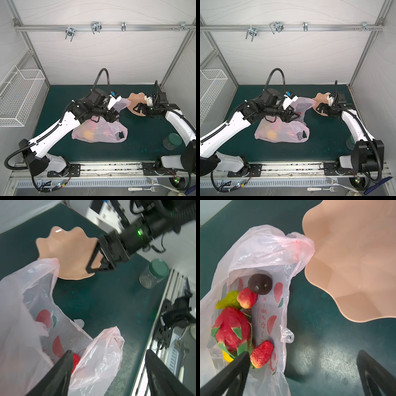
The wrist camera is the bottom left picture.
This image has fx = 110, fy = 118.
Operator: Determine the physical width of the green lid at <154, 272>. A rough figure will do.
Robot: It's about 77 mm across.
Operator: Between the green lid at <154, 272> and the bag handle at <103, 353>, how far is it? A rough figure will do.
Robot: Around 345 mm.
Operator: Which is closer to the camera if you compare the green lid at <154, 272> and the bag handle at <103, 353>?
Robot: The bag handle, it seems.
